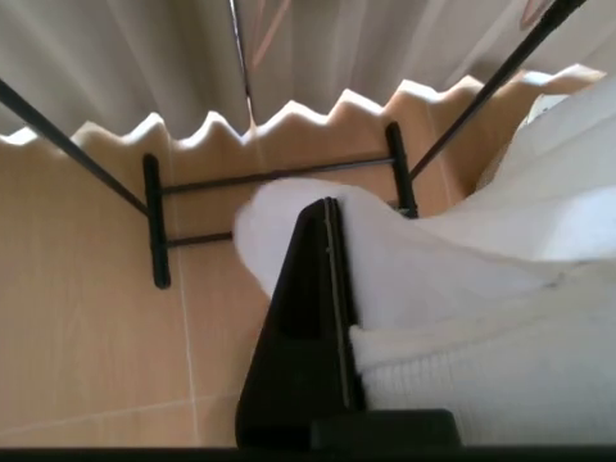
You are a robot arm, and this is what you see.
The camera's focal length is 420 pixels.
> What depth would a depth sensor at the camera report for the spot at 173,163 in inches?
50.8
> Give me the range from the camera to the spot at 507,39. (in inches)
46.4
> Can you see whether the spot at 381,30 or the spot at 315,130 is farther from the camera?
spot at 315,130
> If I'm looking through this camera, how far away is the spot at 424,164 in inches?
44.2
